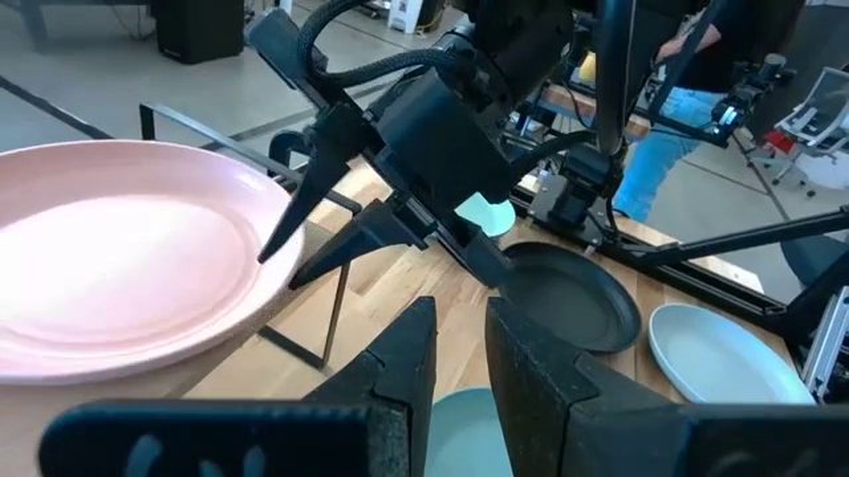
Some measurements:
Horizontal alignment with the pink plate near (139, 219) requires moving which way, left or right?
Left

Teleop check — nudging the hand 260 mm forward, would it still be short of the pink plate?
No

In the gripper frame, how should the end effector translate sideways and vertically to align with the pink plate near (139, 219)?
Left 197 mm; down 25 mm

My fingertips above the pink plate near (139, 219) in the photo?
No

